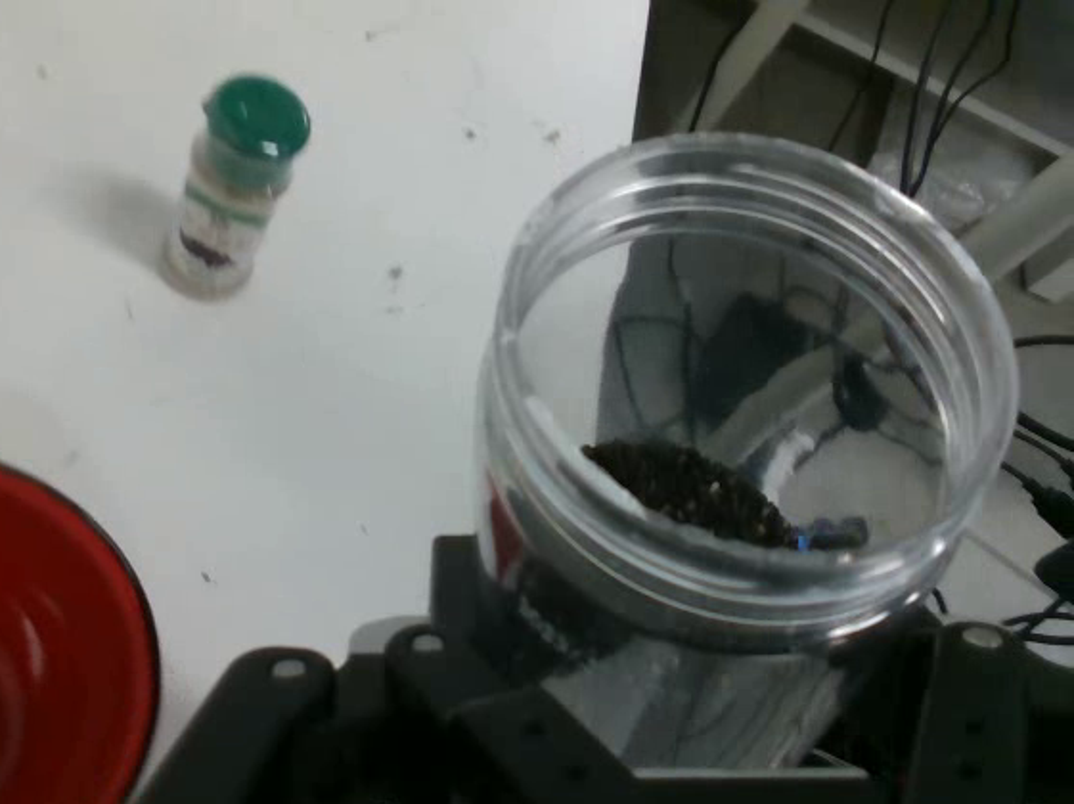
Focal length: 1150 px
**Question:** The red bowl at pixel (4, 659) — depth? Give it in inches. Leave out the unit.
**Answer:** 15.4

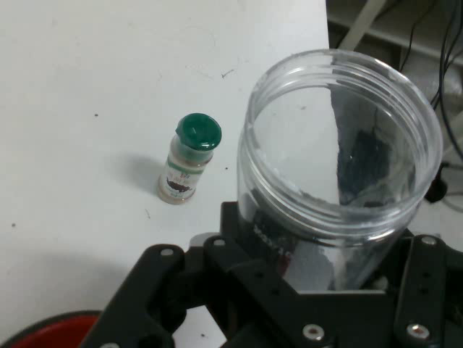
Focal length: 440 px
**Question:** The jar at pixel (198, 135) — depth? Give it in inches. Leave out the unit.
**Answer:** 13.8

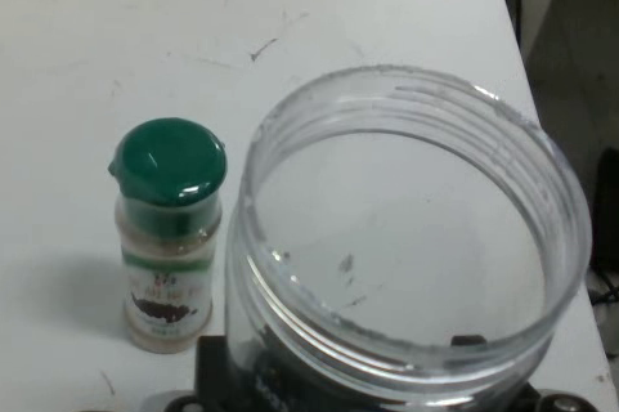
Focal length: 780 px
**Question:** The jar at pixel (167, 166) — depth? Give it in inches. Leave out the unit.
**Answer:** 9.8

